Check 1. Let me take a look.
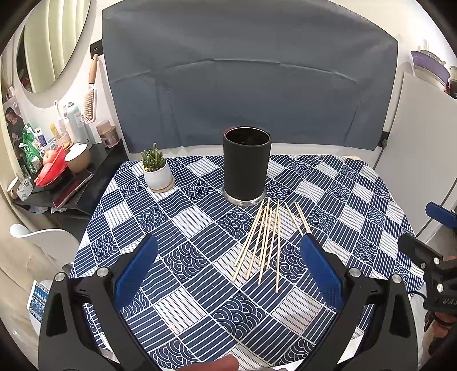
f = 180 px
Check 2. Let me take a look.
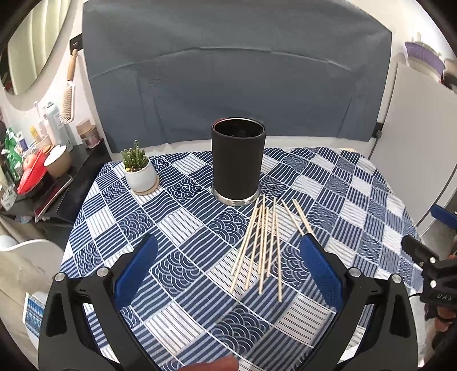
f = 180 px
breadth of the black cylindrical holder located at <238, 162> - 100 millimetres
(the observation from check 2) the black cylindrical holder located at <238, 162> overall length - 199 millimetres
